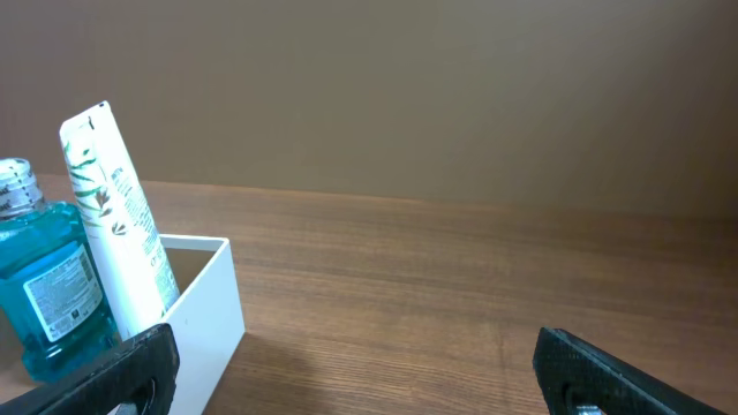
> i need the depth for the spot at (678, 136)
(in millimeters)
524 millimeters
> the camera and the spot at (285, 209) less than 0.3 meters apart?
nope
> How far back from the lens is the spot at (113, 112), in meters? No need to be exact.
0.64 meters
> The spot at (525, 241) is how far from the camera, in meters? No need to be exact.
0.51 meters
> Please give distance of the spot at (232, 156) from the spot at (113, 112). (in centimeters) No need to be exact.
22 centimeters
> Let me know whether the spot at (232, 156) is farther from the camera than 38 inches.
nope
